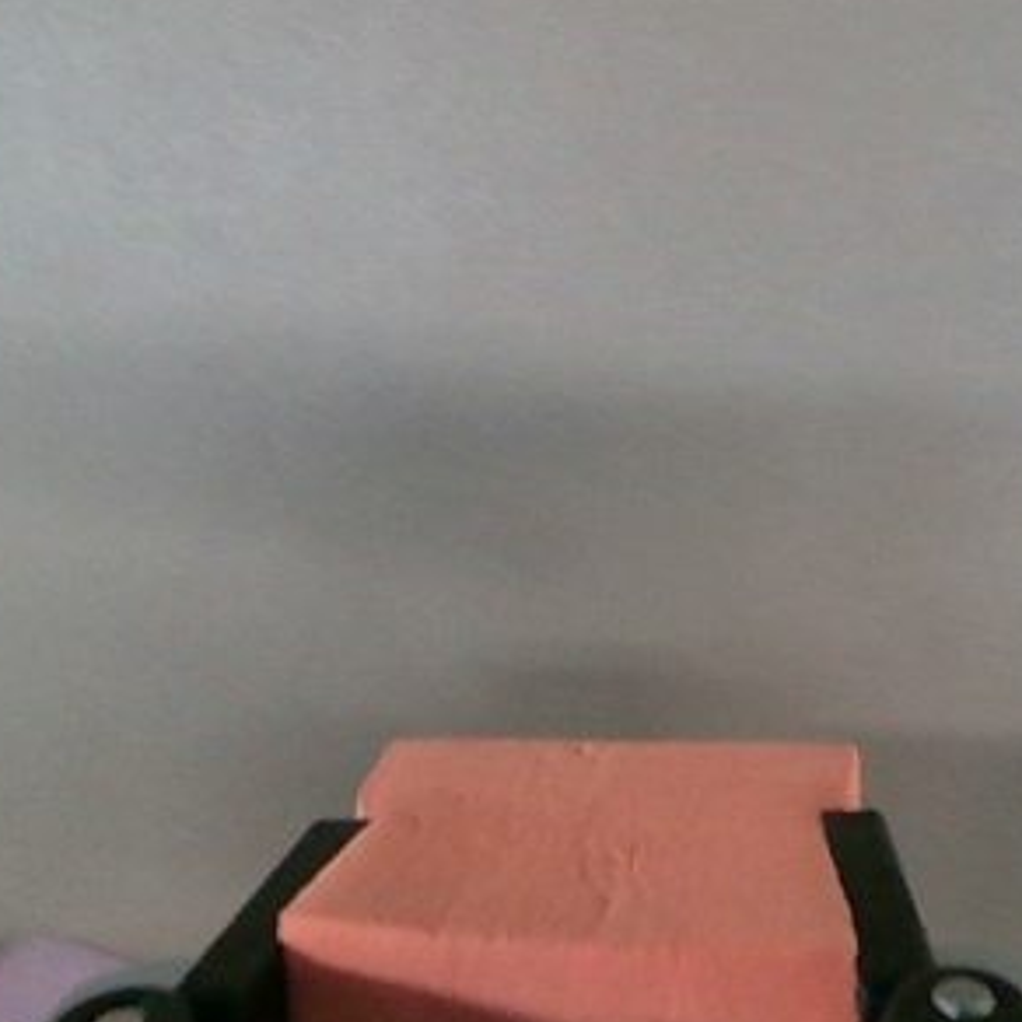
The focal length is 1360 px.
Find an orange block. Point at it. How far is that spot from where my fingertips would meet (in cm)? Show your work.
Where the fingertips would meet: at (594, 866), depth ≈ 16.4 cm
Orange block: at (572, 978), depth ≈ 11.5 cm
Ahead = object depth - fingertip depth = 11.5 - 16.4 = -4.9 cm
Right of the fingertips ≈ 0.1 cm
Down from the fingertips ≈ -0.8 cm
Straight-line distance = √(ahead² + right² + down²) = √((-4.9)² + 0.1² + (-0.8)²) = 5.0 cm
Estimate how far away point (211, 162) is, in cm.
27.1
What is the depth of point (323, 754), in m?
0.266
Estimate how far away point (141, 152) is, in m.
0.275
